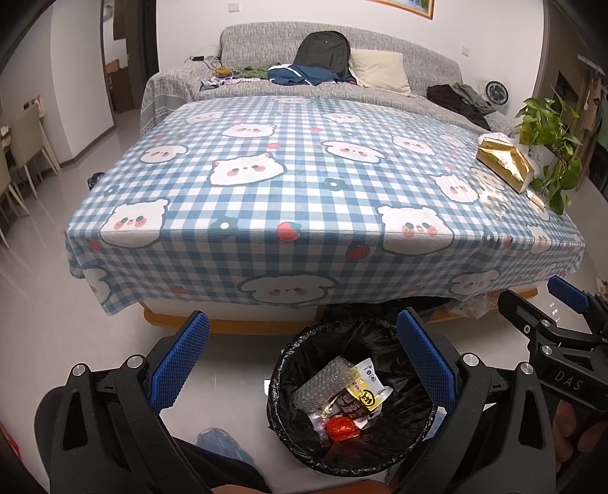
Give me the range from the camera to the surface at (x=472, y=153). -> 47.8 cm
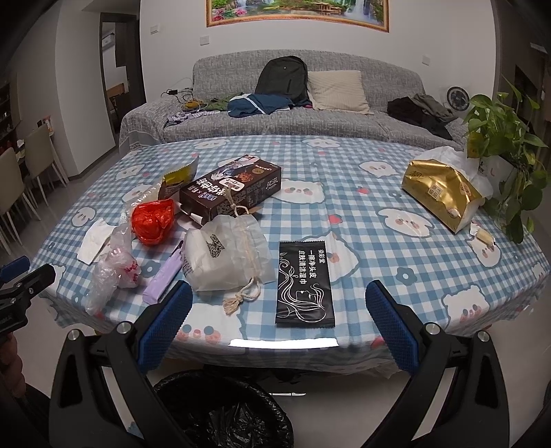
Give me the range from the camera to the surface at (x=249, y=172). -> 33.6 cm
